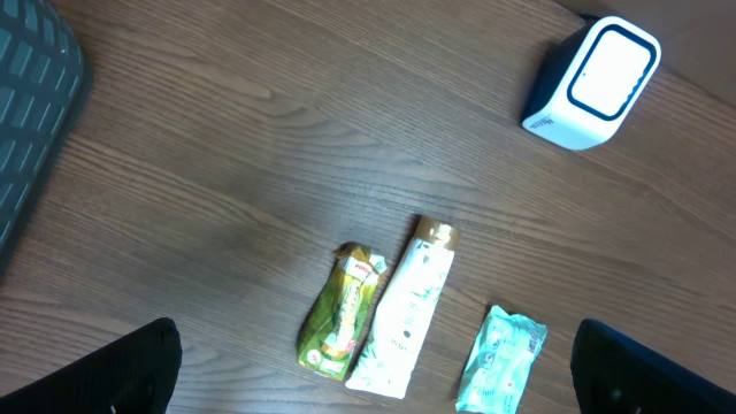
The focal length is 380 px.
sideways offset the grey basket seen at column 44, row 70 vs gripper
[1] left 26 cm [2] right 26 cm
1
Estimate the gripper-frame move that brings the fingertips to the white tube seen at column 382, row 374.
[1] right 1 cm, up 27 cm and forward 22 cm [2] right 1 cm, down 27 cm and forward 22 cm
2
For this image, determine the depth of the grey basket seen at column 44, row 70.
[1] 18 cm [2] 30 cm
2
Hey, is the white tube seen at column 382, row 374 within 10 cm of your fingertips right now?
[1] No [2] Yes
1
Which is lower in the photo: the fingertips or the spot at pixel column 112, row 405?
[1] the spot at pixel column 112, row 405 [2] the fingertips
1
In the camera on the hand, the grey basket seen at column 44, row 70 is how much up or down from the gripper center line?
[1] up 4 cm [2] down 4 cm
1
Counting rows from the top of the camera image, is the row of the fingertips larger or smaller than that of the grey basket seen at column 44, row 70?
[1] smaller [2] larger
2
